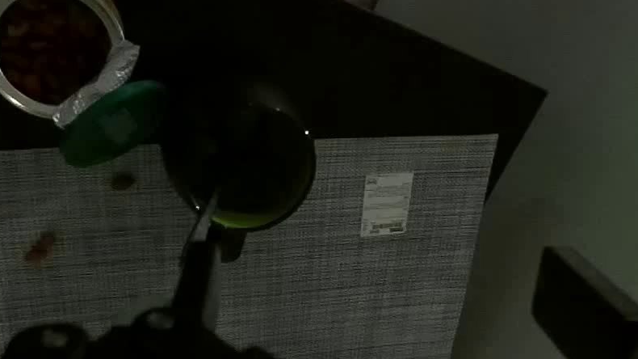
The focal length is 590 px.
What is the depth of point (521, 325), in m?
0.629
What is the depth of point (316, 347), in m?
0.592
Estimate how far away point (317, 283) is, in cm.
55.9
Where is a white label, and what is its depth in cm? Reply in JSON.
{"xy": [387, 203], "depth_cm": 53.7}
